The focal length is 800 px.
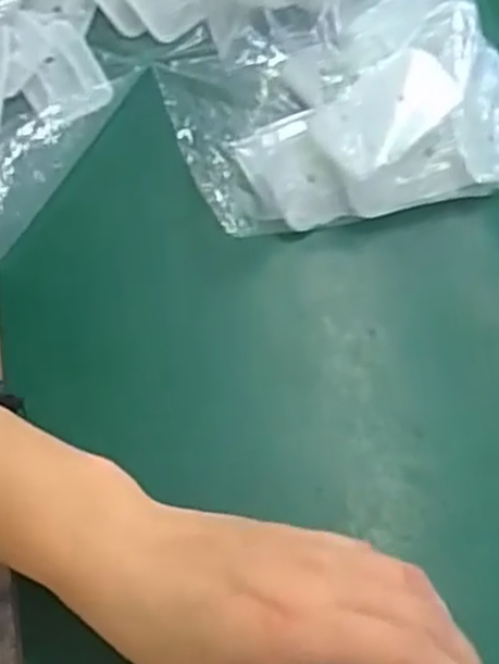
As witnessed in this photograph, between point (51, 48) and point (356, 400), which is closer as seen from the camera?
point (356, 400)

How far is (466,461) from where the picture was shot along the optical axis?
1.154 feet

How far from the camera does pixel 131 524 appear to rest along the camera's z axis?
270 mm

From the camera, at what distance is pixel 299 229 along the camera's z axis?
0.403 m

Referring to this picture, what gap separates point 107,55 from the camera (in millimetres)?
457

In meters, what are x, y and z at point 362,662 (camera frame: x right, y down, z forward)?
(0.035, 0.103, 0.246)

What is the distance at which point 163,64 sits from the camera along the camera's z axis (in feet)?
1.486

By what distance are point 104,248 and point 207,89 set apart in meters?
0.107

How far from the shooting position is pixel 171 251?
0.406 m

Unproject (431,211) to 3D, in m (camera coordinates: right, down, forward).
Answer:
(0.085, -0.056, 0.407)

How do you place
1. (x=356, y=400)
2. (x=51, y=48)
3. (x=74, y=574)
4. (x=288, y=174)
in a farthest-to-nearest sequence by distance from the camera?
(x=51, y=48) > (x=288, y=174) > (x=356, y=400) > (x=74, y=574)

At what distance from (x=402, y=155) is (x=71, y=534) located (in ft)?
0.795

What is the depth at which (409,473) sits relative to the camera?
0.348 m

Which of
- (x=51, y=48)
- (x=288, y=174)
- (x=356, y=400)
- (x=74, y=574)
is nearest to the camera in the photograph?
(x=74, y=574)

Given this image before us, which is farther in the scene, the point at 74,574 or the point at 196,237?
the point at 196,237

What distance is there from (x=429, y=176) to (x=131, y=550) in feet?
0.788

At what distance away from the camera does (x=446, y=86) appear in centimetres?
40.6

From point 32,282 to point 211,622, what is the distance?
20.9cm

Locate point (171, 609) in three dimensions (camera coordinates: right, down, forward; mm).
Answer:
(-26, 91, 253)

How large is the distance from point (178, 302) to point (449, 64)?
0.558 ft

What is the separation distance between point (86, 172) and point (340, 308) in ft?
0.495

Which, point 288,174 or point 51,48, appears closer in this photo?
point 288,174

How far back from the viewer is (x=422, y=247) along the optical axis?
0.401 metres
